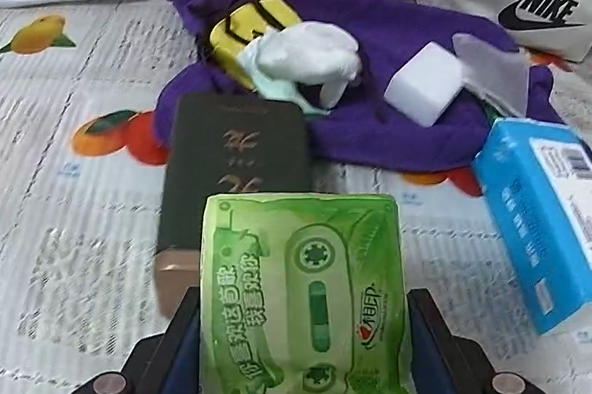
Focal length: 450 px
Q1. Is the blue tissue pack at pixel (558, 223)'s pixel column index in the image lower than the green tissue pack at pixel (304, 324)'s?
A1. no

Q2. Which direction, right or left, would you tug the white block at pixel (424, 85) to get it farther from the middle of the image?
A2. right

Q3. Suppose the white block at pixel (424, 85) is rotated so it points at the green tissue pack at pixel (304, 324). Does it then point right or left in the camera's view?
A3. left

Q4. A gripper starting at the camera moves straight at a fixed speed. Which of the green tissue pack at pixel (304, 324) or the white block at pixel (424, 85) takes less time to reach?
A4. the green tissue pack

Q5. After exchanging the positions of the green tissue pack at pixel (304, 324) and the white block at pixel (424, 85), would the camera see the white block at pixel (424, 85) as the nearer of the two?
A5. yes

